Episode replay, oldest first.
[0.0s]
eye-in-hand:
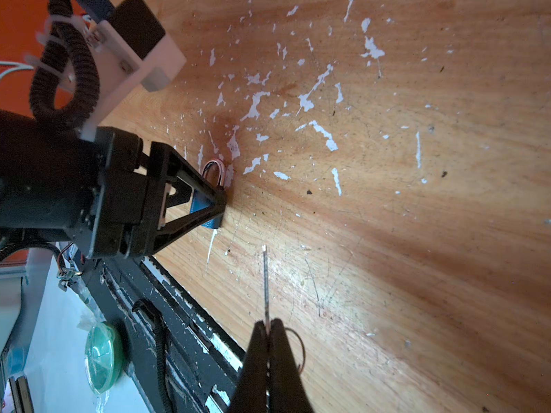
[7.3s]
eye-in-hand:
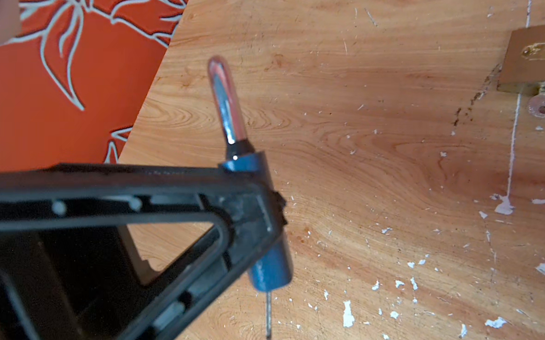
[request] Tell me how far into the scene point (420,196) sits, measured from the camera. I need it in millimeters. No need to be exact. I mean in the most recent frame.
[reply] 258
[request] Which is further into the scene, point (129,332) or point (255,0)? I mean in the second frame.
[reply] point (255,0)
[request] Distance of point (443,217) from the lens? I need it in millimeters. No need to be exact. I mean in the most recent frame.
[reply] 243
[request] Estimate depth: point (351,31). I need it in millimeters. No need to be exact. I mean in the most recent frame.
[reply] 368
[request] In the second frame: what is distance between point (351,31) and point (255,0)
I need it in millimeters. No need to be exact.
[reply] 202
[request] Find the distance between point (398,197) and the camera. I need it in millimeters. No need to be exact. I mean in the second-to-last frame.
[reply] 144
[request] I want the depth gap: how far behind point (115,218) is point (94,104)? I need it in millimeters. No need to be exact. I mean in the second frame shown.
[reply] 506
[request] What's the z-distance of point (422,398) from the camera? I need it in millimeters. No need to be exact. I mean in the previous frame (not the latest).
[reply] 130
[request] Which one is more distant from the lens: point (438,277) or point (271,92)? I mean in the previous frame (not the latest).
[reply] point (271,92)
